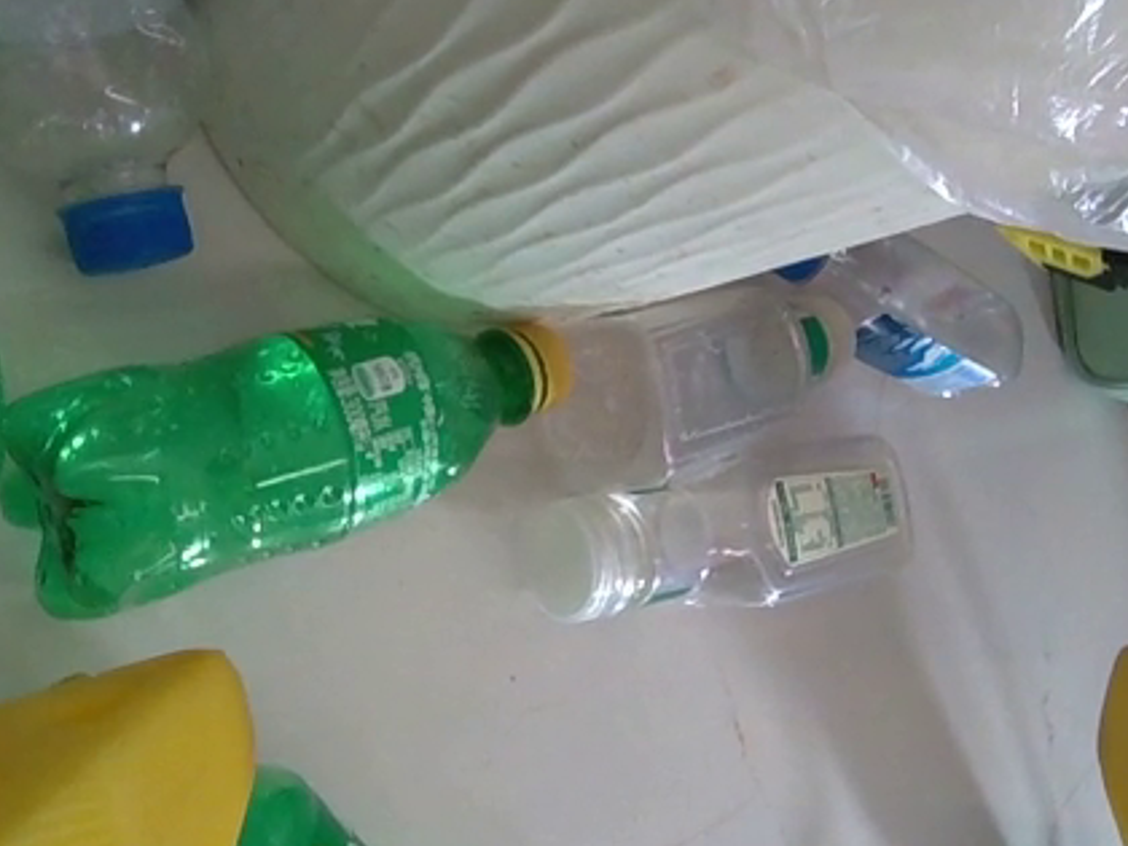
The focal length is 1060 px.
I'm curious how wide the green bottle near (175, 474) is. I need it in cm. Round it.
6 centimeters
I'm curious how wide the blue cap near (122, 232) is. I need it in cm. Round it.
2 centimeters
